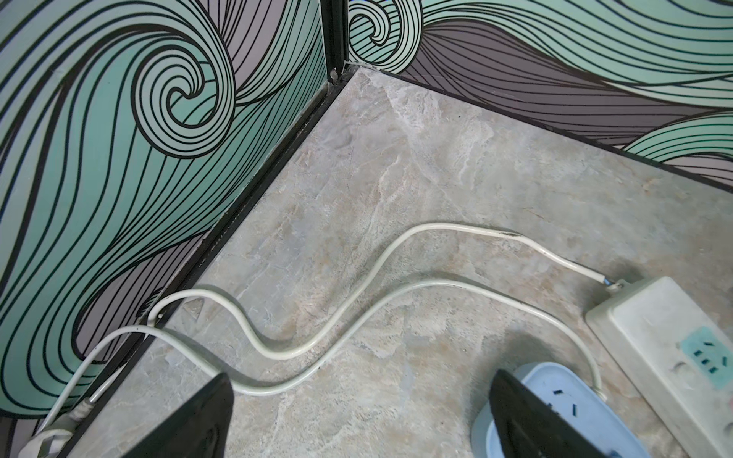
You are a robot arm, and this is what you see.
Operator: Which would the camera see as farther away: point column 588, row 214 or point column 121, row 221?
Robot: point column 588, row 214
Operator: Which would the camera see as farther away: point column 121, row 229 or point column 594, row 246?
Robot: point column 594, row 246
Operator: Which would the camera see as farther away: point column 352, row 344 or point column 407, row 218?
Robot: point column 407, row 218
Operator: Is distance camera to point column 500, row 388 smaller than 50 mm? True or false?
Robot: false
Operator: How far do you reckon point column 407, row 218 is from point column 121, row 221, in millimetres? Just the number.
Robot: 271
